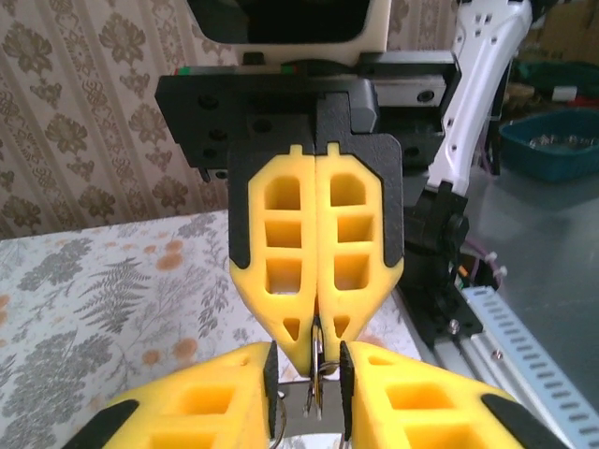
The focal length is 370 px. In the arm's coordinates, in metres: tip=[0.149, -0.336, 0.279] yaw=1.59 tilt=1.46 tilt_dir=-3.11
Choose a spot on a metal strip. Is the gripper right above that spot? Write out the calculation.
Metal strip: at (573, 413)
Spot straight below the gripper: (312, 373)
Error right in the picture ≈ 0.215 m
Error up in the picture ≈ 0.128 m (measured in the arm's xy plane; from this camera angle, the point appears below the landing spot)
Picture right, in the arm's axes = (cos(yaw), sin(yaw)) = (cos(1.59), sin(1.59)) = (-0.019, 1.000)
Picture up, in the arm's axes = (-sin(yaw), cos(yaw)) = (-1.000, -0.019)
Move = error right × picture right + error up × picture up = 0.215 × (-0.019, 1.000) + 0.128 × (-1.000, -0.019) = (-0.132, 0.213) m
New position = tip + move = (0.149, -0.336) + (-0.132, 0.213) = (0.017, -0.123) m
Length of the move = √((-0.132)² + 0.213²) = 0.251 m
Lined up (within 0.02 m)? 0.251 ≥ 0.02, so no
